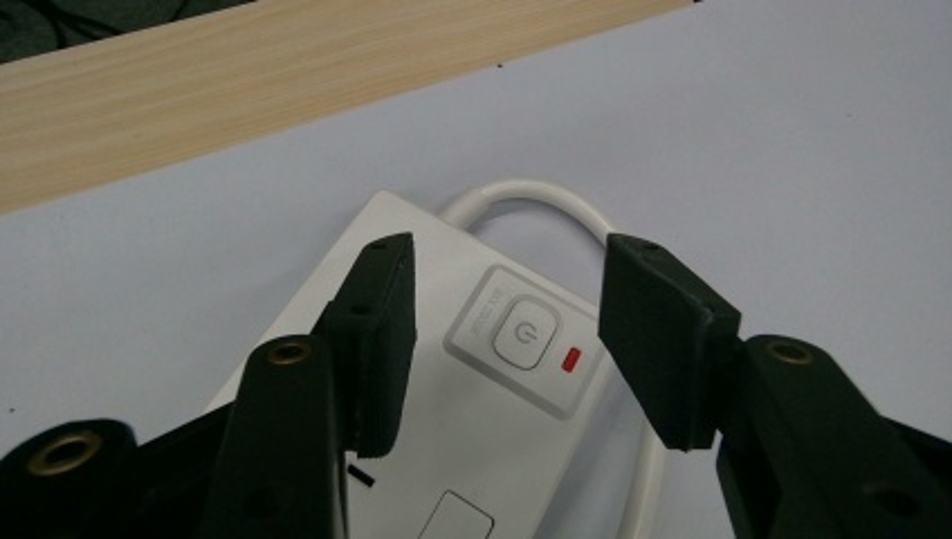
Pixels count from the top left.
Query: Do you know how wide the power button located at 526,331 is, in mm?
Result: 13 mm
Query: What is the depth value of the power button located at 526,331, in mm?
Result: 131 mm
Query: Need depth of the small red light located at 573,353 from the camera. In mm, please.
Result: 129 mm
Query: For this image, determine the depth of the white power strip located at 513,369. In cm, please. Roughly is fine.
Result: 13 cm
